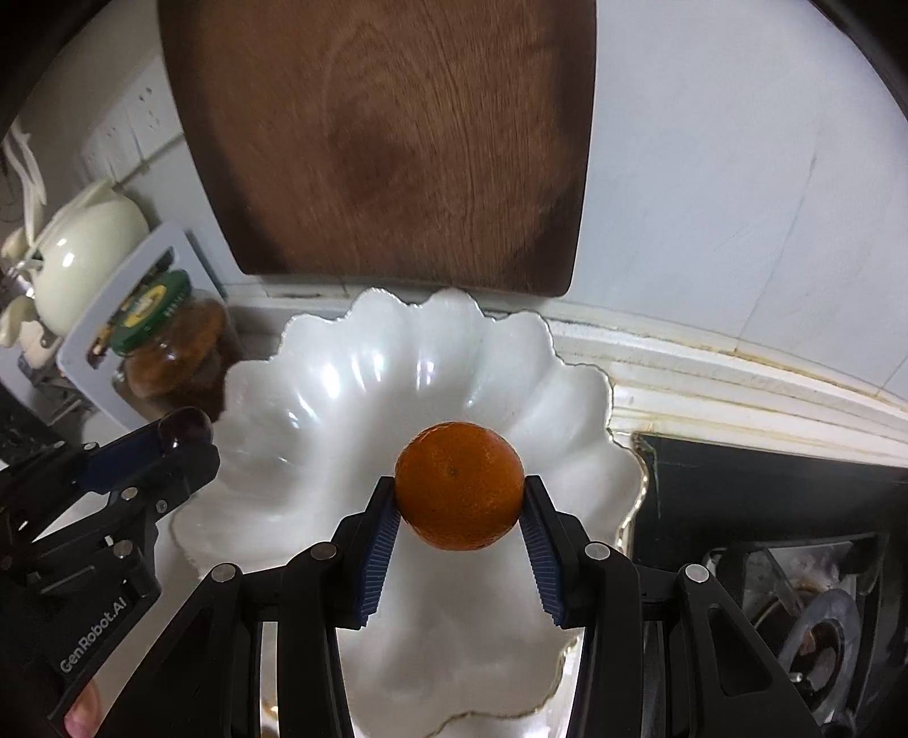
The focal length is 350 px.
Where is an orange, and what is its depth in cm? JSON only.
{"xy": [458, 475], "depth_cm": 10.0}
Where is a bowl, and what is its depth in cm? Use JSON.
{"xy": [319, 419], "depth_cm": 25.7}
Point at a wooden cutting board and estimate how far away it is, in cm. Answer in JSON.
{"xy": [361, 139], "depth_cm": 14.5}
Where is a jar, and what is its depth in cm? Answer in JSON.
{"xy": [175, 336], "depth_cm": 18.0}
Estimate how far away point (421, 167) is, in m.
0.154
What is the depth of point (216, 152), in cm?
15.4
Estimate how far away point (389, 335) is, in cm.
26.2
